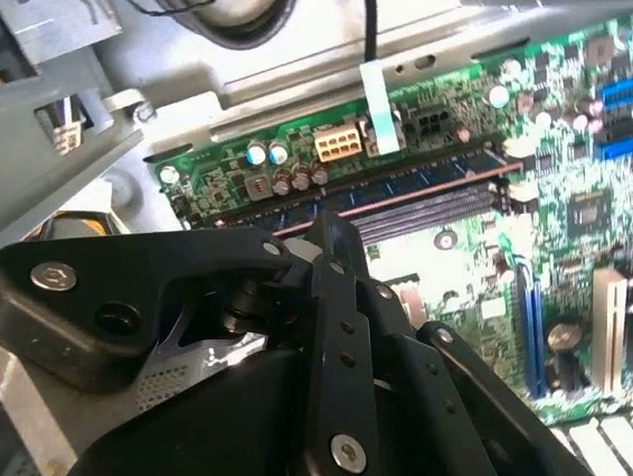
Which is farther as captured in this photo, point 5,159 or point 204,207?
point 204,207

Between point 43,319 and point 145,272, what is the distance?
2.1 centimetres

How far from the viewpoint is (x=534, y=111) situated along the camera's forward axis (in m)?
0.196

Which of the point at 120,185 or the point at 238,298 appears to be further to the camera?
the point at 120,185

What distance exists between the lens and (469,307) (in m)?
0.247

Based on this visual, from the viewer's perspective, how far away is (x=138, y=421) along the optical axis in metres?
0.060

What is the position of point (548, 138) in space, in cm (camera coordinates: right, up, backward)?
(10.7, 4.6, -20.3)

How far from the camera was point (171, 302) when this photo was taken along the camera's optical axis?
0.290ft

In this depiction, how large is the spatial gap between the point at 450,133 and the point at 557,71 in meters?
0.051

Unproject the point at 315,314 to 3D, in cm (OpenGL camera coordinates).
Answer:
(0.0, -1.6, -9.2)

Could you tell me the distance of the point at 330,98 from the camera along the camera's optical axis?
0.202m

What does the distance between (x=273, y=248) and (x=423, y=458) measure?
6.1 centimetres

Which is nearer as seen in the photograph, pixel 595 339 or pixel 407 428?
pixel 407 428

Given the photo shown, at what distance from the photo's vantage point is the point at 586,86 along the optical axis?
0.193 m

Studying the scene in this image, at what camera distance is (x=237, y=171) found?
206mm

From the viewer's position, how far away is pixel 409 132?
0.196m

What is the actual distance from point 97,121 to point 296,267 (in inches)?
5.26

